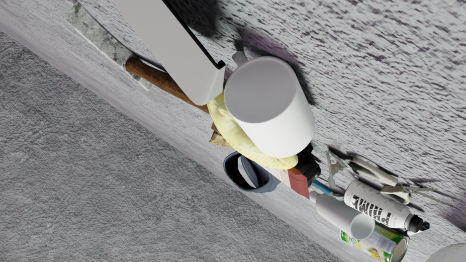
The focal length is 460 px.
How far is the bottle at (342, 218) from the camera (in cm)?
89.5
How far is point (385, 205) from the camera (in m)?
0.649
